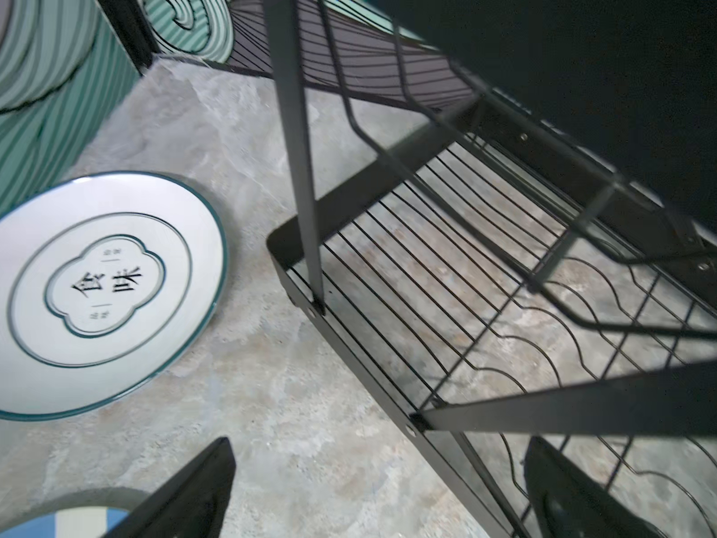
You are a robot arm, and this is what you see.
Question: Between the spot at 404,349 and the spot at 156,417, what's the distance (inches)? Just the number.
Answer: 7.6

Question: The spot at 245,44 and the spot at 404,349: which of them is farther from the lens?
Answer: spot at 245,44

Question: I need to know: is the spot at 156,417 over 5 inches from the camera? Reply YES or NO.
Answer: YES

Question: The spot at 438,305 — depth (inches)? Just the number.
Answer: 10.6

